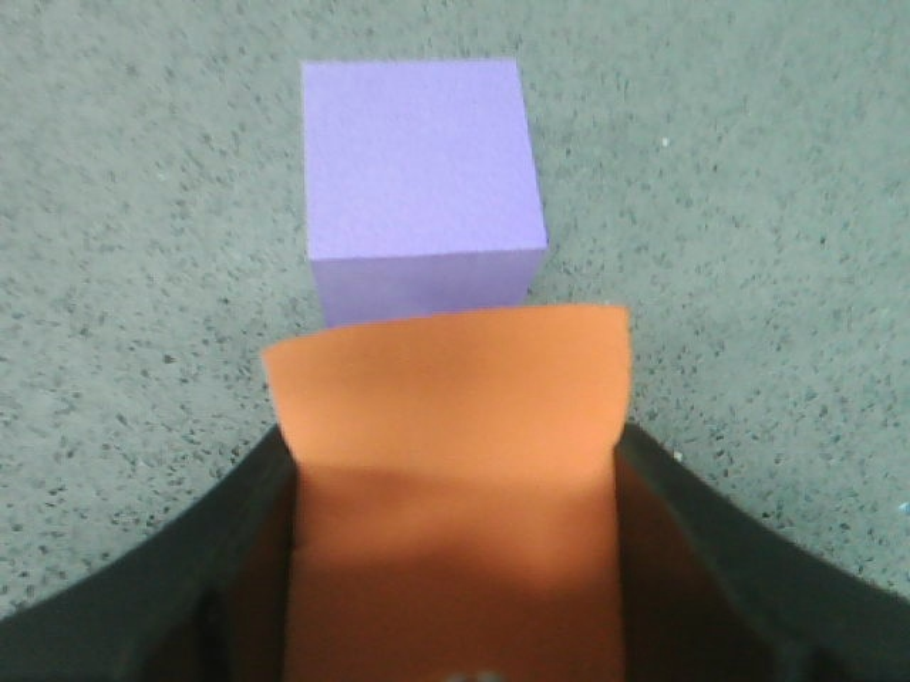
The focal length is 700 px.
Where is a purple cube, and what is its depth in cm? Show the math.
Position in the image: (424, 216)
Endpoints: (306, 196), (533, 170)
Span in pixels = √((533 − 306)² + (196 − 170)²) = 228 px
Real span ≈ 5.9 cm
Distance from the camera = focal length × real span / span in pixels = 700 × 5.9 / 228 = 18.1 cm
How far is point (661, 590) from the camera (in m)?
0.088
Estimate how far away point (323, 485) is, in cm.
10.4
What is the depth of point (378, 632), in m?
0.099
